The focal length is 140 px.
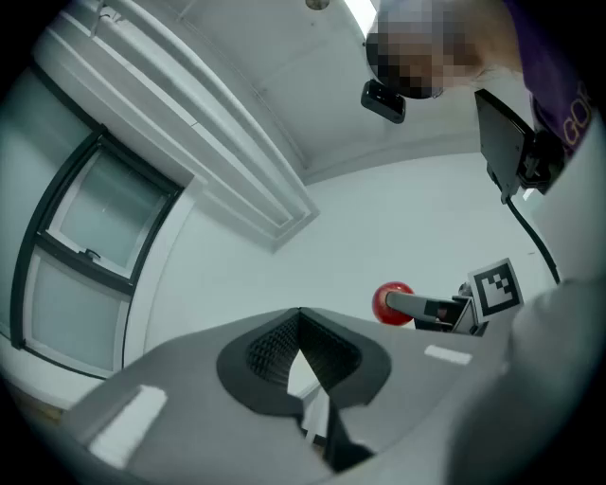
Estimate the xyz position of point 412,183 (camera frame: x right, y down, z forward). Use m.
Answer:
(0.932, -0.493, 0.990)

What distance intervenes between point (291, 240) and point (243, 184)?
72.0 cm

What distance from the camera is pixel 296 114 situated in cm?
145.3

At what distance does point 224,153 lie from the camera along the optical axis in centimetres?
93.7

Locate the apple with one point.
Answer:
(382,312)

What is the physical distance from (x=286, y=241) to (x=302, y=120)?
1.565 metres

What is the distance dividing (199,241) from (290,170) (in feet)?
2.747

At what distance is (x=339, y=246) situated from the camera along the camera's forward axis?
1.159 meters

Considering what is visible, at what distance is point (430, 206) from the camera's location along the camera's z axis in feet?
2.711

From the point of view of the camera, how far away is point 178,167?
75.0cm

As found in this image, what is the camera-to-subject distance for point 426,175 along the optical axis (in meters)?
0.928

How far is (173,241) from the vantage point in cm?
70.2

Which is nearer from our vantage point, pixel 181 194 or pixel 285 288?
pixel 181 194

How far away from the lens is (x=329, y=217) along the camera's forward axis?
1357 millimetres

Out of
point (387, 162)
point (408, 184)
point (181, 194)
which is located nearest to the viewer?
point (181, 194)

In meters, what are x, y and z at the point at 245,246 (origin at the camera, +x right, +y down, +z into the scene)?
(-0.512, 0.050, 1.238)

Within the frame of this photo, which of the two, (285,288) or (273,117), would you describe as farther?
(273,117)

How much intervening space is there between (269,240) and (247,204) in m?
0.439
